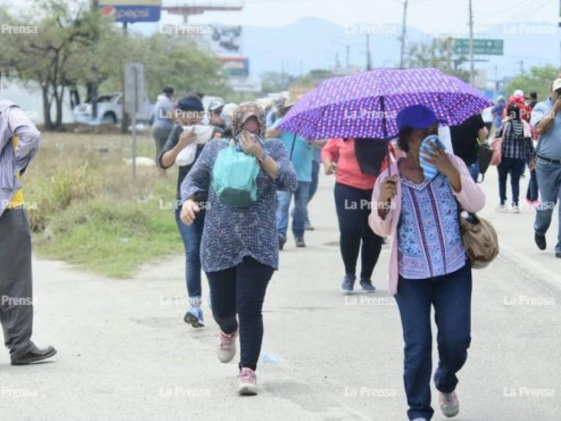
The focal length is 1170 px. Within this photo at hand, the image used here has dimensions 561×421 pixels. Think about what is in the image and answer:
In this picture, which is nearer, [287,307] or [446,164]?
[446,164]

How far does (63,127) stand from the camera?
5292 centimetres

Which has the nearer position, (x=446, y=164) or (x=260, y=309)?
(x=446, y=164)

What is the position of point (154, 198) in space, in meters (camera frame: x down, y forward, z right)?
(-0.19, 18.29, -1.97)

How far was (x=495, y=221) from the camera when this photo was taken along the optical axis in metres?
17.7

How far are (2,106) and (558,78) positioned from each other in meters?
7.18

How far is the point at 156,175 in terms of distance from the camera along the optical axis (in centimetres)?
2205

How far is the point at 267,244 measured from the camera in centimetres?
682

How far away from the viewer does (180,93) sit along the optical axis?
62752 millimetres

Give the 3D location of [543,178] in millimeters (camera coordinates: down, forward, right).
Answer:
(-348, 12825, 2882)

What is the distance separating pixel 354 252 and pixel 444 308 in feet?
15.8

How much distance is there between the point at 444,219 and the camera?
5.93m

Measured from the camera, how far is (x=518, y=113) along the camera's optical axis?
17810mm

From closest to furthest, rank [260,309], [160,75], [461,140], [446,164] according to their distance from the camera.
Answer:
[446,164]
[260,309]
[461,140]
[160,75]

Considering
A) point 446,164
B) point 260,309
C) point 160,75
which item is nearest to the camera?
point 446,164

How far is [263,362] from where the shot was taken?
782 centimetres

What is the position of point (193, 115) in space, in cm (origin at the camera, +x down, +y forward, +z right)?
(-72, 883, -66)

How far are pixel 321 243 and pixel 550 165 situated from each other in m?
3.39

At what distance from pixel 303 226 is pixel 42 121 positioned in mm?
48857

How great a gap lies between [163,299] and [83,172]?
8129 millimetres

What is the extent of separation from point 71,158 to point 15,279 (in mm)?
18561

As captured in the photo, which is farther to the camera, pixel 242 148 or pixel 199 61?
pixel 199 61

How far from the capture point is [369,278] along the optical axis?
35.7 ft
